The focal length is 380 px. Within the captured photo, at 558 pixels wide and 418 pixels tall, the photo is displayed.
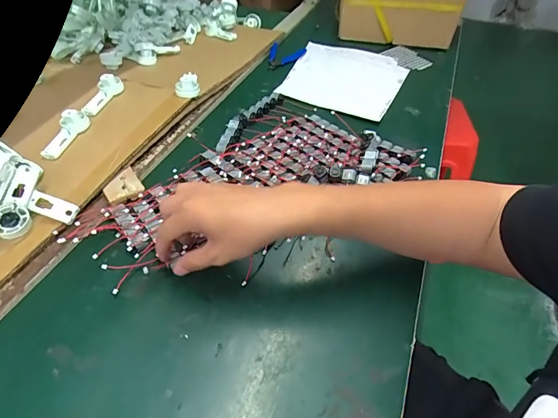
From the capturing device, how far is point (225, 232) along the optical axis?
35.4 centimetres

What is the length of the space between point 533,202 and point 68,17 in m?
0.859

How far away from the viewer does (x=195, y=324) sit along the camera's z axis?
39.3 cm

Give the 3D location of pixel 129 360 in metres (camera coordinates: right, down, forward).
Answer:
(-0.144, 0.146, 0.362)

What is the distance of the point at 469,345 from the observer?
120.1 centimetres

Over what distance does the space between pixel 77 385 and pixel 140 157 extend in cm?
32.7

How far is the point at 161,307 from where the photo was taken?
1.319 ft

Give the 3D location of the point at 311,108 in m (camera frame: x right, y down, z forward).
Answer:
(0.061, -0.186, 0.697)

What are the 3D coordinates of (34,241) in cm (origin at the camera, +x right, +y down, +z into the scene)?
(-28.4, 3.8, 43.7)

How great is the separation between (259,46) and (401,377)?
699 millimetres

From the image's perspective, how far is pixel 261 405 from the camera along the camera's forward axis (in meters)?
0.342

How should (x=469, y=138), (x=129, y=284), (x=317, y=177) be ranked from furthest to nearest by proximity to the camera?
(x=469, y=138) → (x=317, y=177) → (x=129, y=284)

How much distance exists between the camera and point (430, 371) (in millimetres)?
502

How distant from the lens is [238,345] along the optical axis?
379mm

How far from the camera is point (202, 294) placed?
41.8 centimetres

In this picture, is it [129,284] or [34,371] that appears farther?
[129,284]

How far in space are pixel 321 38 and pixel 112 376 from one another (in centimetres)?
86.6

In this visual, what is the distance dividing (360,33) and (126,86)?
0.611 meters

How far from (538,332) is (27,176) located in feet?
4.631

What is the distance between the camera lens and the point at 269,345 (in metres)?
0.381

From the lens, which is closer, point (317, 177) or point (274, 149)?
point (317, 177)

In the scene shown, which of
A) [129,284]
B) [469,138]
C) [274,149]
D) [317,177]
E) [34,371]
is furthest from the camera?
[469,138]

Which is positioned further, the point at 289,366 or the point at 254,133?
the point at 254,133
